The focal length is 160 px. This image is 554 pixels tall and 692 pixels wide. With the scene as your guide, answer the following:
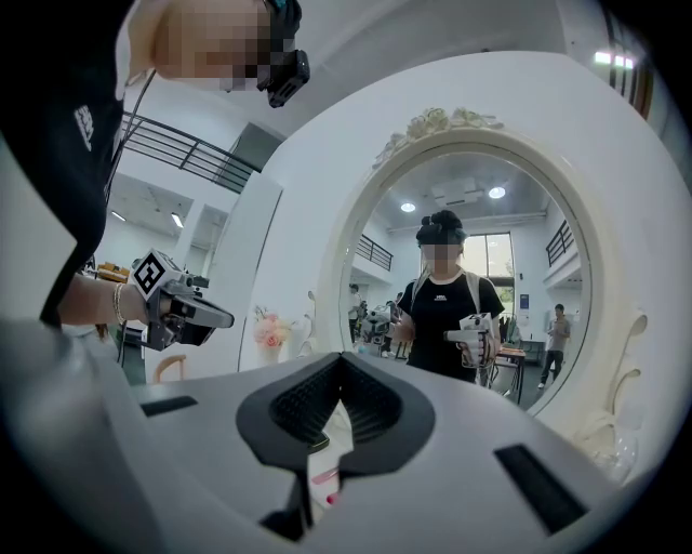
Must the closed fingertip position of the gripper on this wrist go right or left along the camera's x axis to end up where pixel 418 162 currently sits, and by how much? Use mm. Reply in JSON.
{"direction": "right", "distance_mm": 187}

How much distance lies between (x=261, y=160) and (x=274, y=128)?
0.978m

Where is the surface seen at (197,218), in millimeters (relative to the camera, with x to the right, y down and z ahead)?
(-2624, -996, 2259)

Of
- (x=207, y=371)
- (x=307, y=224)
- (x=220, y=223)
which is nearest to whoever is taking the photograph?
(x=307, y=224)

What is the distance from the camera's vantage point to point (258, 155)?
3.180m

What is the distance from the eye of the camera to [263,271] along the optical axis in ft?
2.907

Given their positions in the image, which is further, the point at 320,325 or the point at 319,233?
the point at 319,233

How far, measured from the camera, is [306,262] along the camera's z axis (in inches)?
20.84

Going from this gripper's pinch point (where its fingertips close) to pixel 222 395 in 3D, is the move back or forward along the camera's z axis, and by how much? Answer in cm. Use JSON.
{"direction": "back", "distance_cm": 6.4}

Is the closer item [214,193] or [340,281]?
[340,281]

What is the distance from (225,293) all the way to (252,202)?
0.612 meters

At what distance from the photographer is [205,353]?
75.4 cm

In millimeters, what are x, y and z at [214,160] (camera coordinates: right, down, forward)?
(-2766, -2412, 2526)

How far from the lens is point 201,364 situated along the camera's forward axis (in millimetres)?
727

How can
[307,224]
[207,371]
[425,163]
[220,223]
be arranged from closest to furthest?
[425,163] → [307,224] → [207,371] → [220,223]

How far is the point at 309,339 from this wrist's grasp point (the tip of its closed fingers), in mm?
313

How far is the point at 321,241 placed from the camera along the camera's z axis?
49.8 centimetres

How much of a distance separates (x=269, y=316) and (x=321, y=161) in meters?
0.746

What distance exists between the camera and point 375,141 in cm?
42.8

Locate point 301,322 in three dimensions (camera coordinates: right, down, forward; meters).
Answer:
(-0.126, 0.142, 0.455)

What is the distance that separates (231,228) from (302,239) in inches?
24.35

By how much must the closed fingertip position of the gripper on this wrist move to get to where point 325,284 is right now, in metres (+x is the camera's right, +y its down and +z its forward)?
(-0.037, -0.029, 0.277)

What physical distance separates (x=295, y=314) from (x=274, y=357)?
144mm

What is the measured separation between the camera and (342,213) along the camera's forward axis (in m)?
0.411

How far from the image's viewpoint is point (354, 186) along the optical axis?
410 mm

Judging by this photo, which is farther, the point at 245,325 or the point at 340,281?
the point at 245,325

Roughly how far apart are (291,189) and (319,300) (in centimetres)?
85.9
